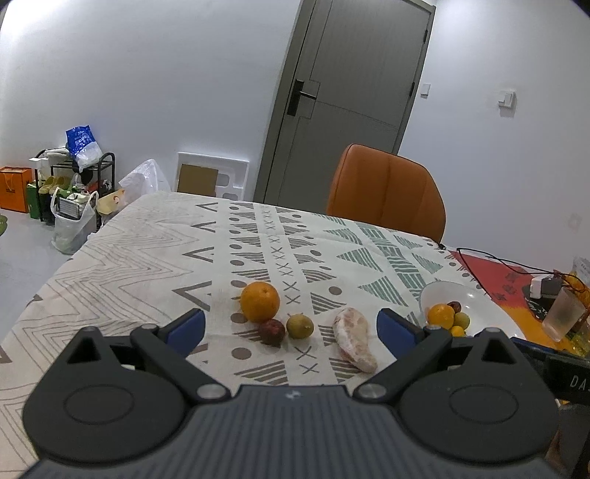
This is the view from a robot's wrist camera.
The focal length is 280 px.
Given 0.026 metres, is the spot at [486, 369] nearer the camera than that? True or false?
False.
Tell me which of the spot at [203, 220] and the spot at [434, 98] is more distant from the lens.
spot at [434, 98]
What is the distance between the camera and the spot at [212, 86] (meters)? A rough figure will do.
1.4
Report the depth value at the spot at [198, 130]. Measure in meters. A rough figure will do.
1.5
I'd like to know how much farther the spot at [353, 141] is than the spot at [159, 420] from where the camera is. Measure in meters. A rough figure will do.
1.6
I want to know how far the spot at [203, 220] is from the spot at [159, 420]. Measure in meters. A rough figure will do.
0.4
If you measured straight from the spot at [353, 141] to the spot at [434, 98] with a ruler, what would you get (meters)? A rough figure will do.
0.6
